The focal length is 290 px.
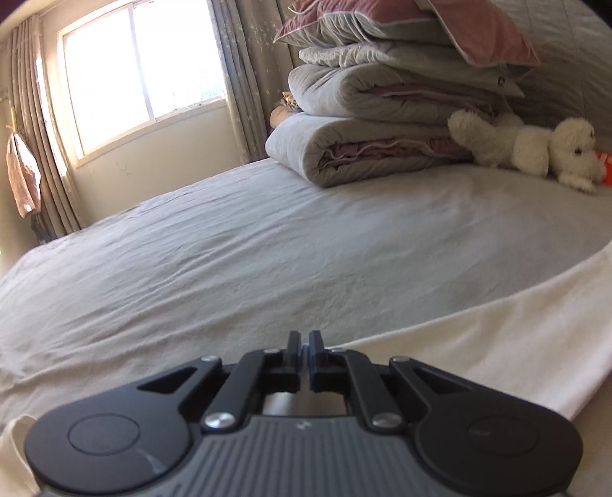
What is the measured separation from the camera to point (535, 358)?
0.116m

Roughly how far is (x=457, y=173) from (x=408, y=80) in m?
0.204

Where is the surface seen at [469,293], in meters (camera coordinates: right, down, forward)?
(0.125, 0.018, 0.190)

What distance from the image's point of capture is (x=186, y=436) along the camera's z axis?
52mm

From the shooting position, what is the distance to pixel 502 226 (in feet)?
0.842

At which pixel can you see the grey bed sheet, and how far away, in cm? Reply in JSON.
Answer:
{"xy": [230, 249], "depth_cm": 36.6}

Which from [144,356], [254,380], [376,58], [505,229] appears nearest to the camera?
[254,380]

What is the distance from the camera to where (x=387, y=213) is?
347 millimetres

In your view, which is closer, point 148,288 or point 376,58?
point 148,288

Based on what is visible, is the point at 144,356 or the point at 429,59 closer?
the point at 144,356

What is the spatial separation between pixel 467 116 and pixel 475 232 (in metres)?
0.281

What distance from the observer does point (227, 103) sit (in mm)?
1800

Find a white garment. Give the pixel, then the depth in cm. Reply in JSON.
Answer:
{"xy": [497, 337], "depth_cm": 13.9}

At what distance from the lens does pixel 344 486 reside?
0.134 ft

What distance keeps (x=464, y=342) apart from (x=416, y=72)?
0.490 metres

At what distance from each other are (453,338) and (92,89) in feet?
9.157

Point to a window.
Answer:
(142, 73)

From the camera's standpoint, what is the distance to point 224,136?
2.008 meters

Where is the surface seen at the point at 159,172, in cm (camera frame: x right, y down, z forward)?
(-113.8, -77.0, 195.8)

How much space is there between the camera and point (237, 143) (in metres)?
1.987
